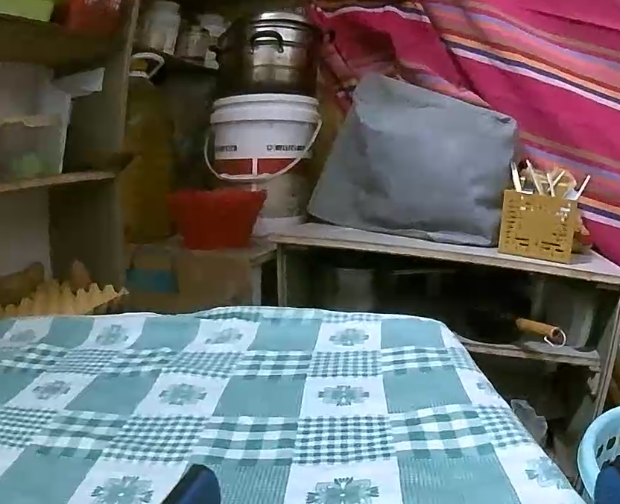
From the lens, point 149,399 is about 16.5 inches away.
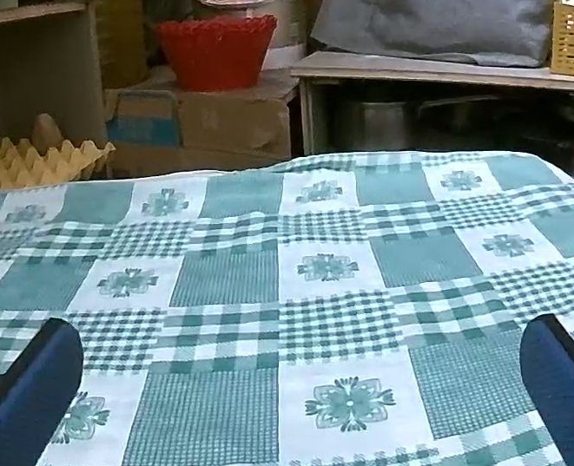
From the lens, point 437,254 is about 17.2 inches away.
